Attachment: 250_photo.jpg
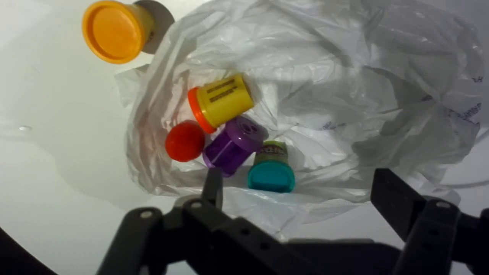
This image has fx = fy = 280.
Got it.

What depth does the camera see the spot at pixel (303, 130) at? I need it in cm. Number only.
31.8
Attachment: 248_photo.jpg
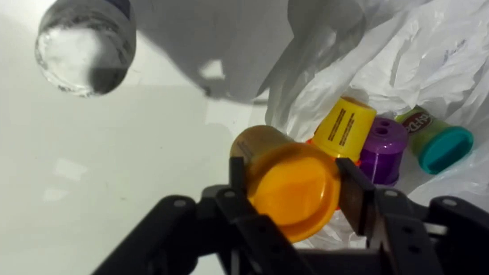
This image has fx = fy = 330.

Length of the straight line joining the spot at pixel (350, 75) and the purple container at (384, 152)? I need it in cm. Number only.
8.0
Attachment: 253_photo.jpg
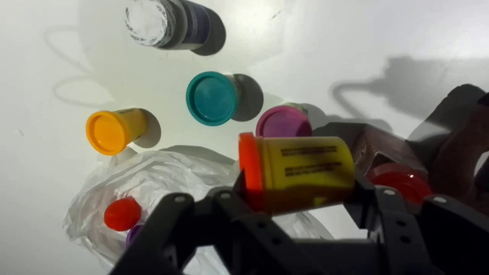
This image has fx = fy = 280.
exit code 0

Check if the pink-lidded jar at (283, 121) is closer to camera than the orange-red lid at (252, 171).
no
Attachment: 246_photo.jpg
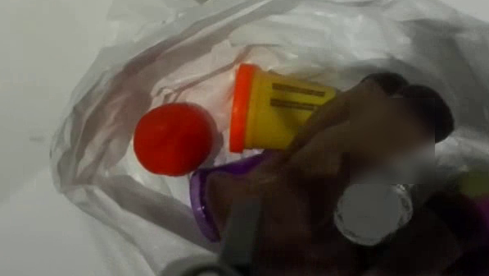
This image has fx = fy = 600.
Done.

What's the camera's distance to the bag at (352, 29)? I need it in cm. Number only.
32.6
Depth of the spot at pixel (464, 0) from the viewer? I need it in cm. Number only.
32.4
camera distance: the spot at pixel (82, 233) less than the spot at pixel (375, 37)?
no
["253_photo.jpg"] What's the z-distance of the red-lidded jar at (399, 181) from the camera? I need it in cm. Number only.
18.3
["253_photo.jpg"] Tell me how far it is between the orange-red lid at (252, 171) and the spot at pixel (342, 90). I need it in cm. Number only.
17.8
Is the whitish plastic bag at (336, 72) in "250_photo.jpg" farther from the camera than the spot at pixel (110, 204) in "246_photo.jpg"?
no
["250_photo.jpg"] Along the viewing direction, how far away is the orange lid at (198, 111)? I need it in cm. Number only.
27.1
